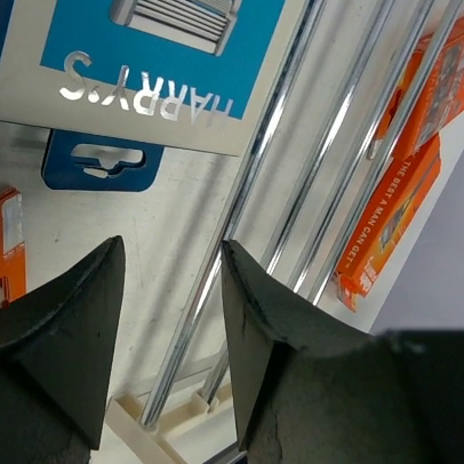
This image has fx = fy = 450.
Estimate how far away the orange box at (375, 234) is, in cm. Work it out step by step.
Physical size ≈ 18.1 cm
Opposite edges: (341, 292), (433, 138)
Size in pixels = √((433 - 341)² + (292 - 138)²) = 179 px
Depth = focal length × physical size / size in pixels = 450 × 18.1 / 179 = 45.5 cm
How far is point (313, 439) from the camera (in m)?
0.052
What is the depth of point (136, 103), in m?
0.143
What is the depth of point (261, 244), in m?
0.323
